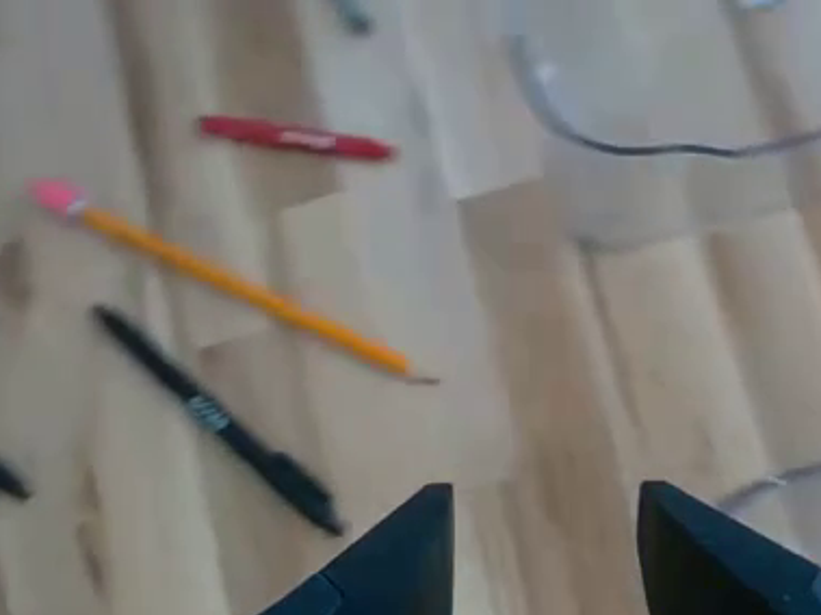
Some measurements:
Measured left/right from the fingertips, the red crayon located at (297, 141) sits ten centimetres to the left.
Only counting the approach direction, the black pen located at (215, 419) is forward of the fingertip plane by seventeen centimetres.
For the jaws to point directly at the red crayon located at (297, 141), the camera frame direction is up.
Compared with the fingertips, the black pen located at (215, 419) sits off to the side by thirteen centimetres to the left.
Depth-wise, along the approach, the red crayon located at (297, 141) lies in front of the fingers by twenty-three centimetres.
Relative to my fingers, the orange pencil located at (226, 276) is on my left.
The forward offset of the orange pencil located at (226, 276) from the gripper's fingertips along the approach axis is twenty centimetres.
